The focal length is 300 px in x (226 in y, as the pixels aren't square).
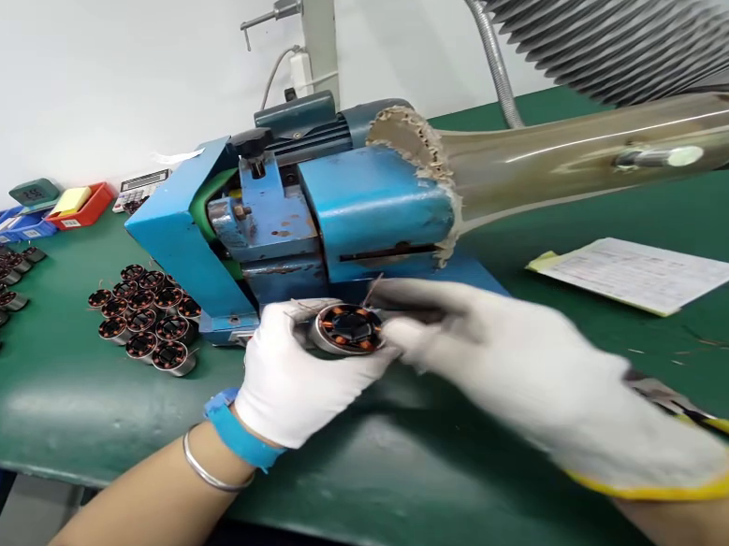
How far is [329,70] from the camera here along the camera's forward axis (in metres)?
0.535

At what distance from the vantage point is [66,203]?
1.741 feet

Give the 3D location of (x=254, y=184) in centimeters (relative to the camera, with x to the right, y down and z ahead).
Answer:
(-9.1, -11.4, 27.8)

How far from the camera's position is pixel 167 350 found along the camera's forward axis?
288mm

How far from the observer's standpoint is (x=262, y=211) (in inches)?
9.88

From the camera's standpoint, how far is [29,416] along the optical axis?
236 mm

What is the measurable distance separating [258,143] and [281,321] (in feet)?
0.727

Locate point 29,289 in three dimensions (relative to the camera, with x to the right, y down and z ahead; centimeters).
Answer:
(-66.9, 5.6, 40.2)

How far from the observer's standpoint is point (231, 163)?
0.982 ft

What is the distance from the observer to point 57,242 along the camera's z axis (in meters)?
0.528

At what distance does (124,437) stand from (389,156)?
0.438 metres

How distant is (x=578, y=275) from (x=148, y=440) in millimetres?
475

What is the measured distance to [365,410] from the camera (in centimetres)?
38.8

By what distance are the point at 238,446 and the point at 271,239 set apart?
19.2 cm

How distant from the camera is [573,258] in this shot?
451mm

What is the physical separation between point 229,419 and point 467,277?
0.264 m

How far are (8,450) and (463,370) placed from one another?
0.478m

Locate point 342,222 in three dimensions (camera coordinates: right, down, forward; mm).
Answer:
(-12, -45, 220)
